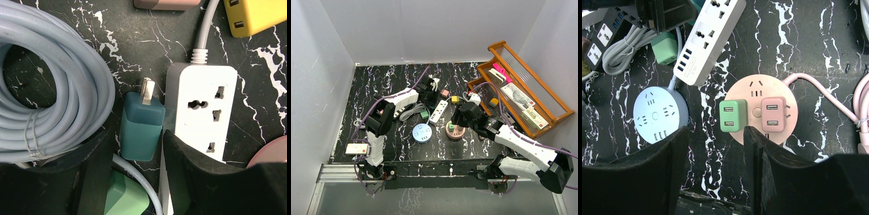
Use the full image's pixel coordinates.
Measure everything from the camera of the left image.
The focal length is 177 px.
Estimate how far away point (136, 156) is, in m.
0.133
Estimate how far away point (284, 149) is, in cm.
18.4
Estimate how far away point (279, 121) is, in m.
0.197
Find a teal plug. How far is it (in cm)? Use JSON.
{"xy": [141, 127], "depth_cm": 12.5}
